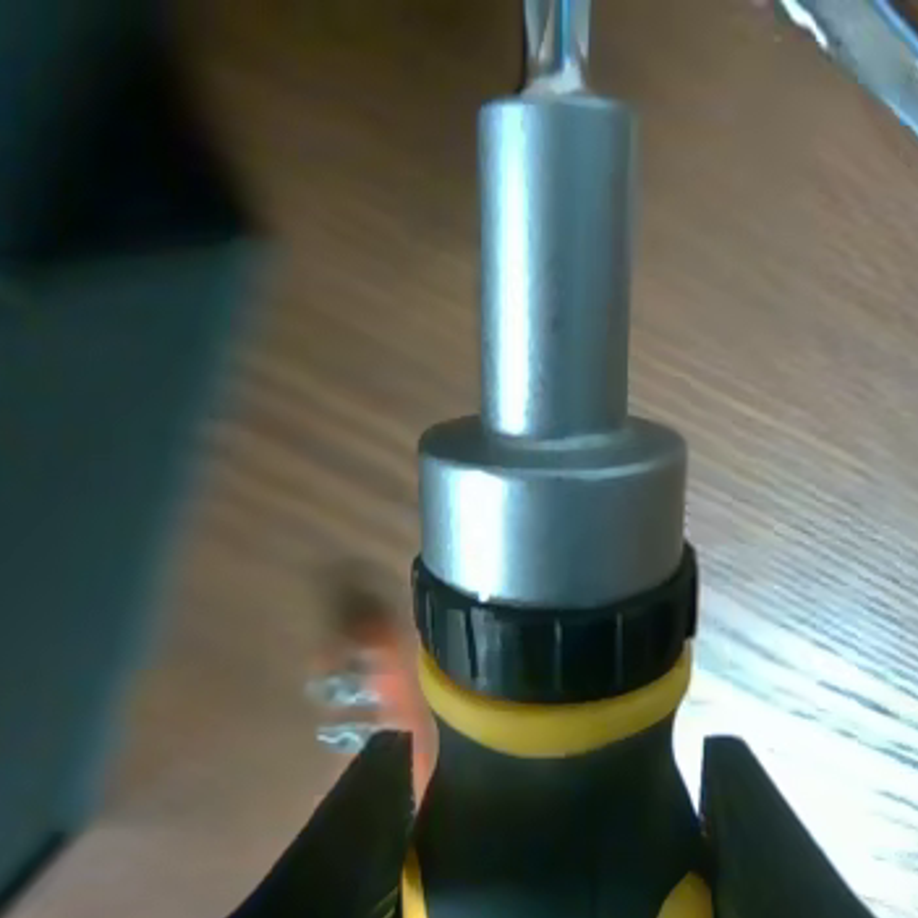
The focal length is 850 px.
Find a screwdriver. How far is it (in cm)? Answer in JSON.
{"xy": [555, 846], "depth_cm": 7.2}
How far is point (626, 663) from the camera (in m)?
0.069
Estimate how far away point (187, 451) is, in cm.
18.8
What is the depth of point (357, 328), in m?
0.176
